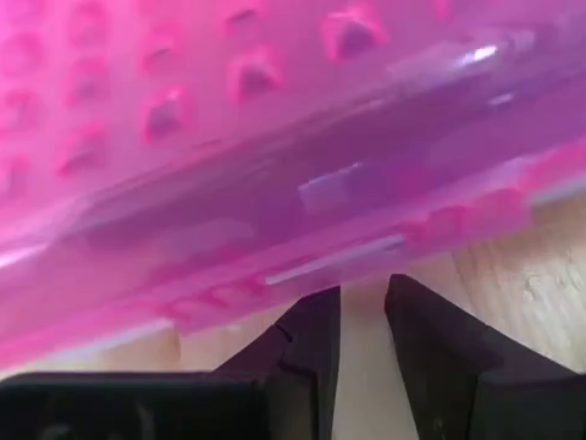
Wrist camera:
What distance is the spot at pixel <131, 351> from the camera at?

12.6 centimeters

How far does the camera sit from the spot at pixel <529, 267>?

9.9 centimeters

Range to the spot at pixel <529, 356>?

6.0 centimeters

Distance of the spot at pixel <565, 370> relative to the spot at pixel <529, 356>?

0.5 centimeters

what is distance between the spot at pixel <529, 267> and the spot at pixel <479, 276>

1.3 centimeters

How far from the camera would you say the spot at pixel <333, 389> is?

8.6 centimeters

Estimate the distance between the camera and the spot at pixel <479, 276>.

10.2 centimeters

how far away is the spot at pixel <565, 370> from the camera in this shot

5.6 centimeters

